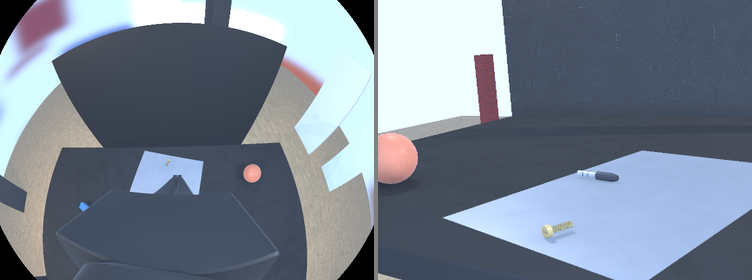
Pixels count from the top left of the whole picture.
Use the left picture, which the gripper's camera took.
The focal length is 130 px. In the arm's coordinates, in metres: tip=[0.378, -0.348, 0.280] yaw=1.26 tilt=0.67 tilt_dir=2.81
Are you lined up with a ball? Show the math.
Ball: pixel (252, 173)
Going straight down, the gripper lands at: (181, 206)
Gap right in the image ≈ 0.236 m
Gap up in the image ≈ 0.081 m
Image right, in the arm's axes = (cos(yaw), sin(yaw)) = (cos(1.26), sin(1.26)) = (0.306, 0.952)
Image up, in the arm's axes = (-sin(yaw), cos(yaw)) = (-0.952, 0.306)
Move = gap right · image right + gap up · image up = 0.236 · (0.306, 0.952) + 0.081 · (-0.952, 0.306) = (-0.005, 0.249) m
Target = tip + move = (0.378, -0.348) + (-0.005, 0.249) = (0.373, -0.099) m
Distance to move = √((-0.005)² + 0.249²) = 0.249 m
Lined up (within 0.02 m)? 0.249 ≥ 0.02, so no
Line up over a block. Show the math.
Block: pixel (84, 206)
Going straight down, the gripper lands at: (181, 206)
Gap right in the image ≈ -0.357 m
Gap up in the image ≈ -0.057 m
Image right, in the arm's axes = (cos(yaw), sin(yaw)) = (cos(1.26), sin(1.26)) = (0.306, 0.952)
Image up, in the arm's axes = (-sin(yaw), cos(yaw)) = (-0.952, 0.306)
Move = gap right · image right + gap up · image up = -0.357 · (0.306, 0.952) + (-0.057) · (-0.952, 0.306) = (-0.055, -0.357) m
Target = tip + move = (0.378, -0.348) + (-0.055, -0.357) = (0.323, -0.705) m
Distance to move = √((-0.055)² + (-0.357)²) = 0.361 m
Lined up before the move (within 0.02 m)? 0.361 ≥ 0.02, so no
